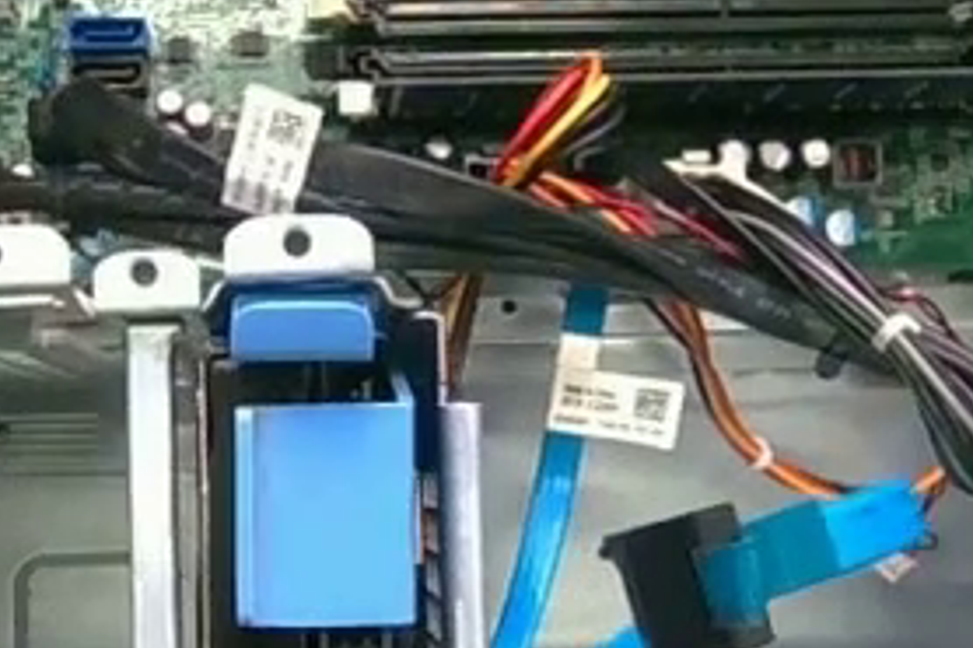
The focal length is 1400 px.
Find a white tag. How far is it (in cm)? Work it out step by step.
Position in the image: (596, 408)
Endpoints: (555, 396), (679, 417)
Span in pixels = sqrt((679 - 555)^2 + (417 - 396)^2) = 126 px
Physical span ≈ 2.3 cm
Distance = focal length * physical span / span in pixels = 1400 * 2.3 / 126 = 25.6 cm
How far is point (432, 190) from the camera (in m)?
0.23
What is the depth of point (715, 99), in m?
0.29
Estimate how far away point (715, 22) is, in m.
0.30
